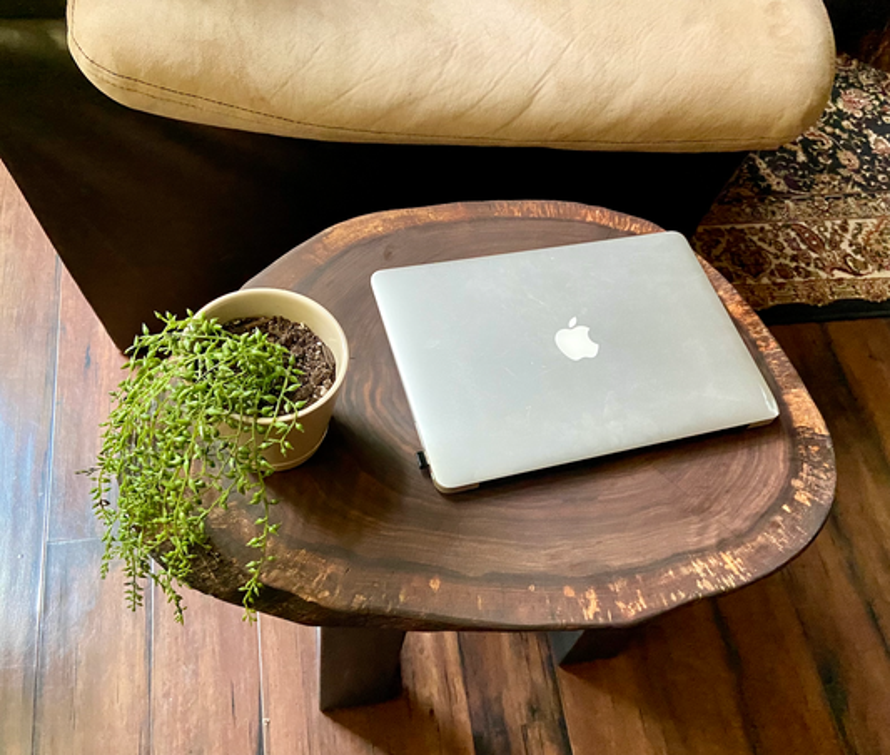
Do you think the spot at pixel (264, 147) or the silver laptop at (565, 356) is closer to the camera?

the silver laptop at (565, 356)

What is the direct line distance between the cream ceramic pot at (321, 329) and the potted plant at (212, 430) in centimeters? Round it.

Somewhere around 15 cm.

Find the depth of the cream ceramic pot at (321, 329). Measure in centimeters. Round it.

It's roughly 92 cm from the lens.

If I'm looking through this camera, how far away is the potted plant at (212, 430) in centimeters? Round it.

The camera is 83 cm from the potted plant at (212, 430).

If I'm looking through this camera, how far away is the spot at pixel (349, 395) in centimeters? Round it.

Roughly 101 cm.

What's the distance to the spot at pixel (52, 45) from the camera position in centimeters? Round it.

Approximately 113 cm.

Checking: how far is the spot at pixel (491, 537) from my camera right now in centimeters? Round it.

I'd estimate 94 cm.

